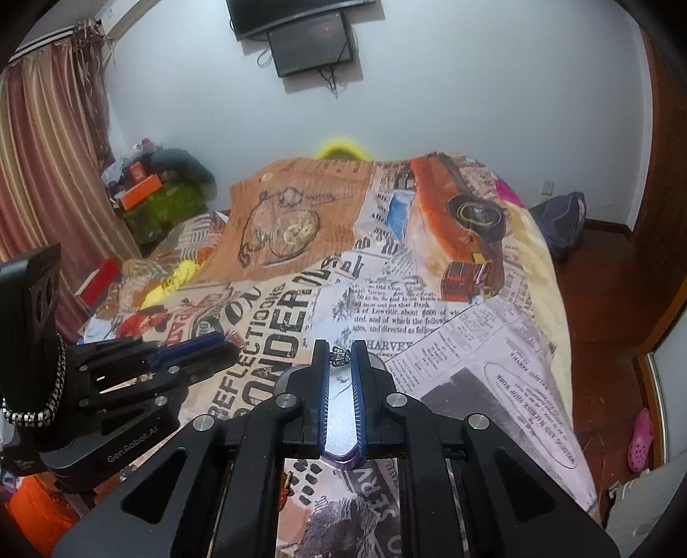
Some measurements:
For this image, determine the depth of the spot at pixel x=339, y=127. 1201 mm
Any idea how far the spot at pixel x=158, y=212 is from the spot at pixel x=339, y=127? 1140 mm
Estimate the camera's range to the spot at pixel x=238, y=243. 619 mm
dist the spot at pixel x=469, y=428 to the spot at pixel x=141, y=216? 1812 mm
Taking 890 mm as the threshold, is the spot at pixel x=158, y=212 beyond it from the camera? yes
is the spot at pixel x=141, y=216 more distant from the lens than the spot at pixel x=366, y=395 yes
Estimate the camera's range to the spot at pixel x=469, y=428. 61 mm
